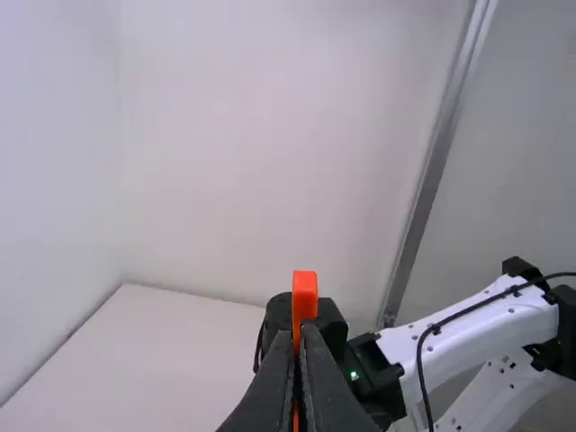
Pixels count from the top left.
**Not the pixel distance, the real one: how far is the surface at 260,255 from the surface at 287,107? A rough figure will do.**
41 centimetres

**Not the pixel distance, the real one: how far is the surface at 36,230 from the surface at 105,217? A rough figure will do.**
24 centimetres

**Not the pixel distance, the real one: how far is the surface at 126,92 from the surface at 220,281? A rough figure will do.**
56 centimetres

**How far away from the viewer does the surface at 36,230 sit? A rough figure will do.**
67 centimetres

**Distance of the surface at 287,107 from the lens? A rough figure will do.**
85 centimetres

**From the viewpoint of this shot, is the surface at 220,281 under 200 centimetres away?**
yep

